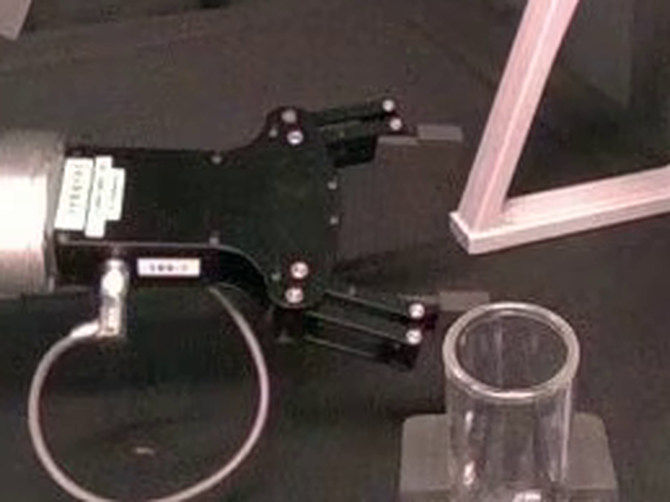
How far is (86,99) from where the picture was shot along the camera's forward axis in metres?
0.666

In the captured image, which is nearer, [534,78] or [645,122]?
[534,78]

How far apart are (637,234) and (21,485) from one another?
1.078 feet

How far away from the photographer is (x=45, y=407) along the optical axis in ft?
1.446

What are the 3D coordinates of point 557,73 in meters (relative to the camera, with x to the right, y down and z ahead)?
(0.156, -0.124, 0.693)

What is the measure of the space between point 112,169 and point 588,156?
0.341 m

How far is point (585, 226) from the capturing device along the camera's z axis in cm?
54.8

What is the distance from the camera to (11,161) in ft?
1.123

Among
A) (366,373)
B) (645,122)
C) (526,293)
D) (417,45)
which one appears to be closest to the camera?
(366,373)

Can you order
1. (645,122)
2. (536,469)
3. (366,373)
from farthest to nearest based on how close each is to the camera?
(645,122), (366,373), (536,469)

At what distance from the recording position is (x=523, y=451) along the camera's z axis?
0.139 meters

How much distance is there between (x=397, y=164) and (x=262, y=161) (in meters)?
0.233

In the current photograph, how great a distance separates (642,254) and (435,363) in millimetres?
145

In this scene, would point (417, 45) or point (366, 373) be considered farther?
point (417, 45)

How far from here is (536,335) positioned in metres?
0.143

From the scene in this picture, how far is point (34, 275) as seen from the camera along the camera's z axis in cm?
35.0

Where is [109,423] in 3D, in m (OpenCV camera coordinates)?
(-0.090, 0.069, 0.434)

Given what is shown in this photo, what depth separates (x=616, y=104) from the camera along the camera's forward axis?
25.87 inches

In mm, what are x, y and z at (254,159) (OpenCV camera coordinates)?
(-29, -34, 374)

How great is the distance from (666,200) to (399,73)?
0.219 metres

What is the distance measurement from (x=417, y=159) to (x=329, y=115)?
0.212m

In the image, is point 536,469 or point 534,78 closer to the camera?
point 536,469

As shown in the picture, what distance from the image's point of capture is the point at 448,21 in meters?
0.769
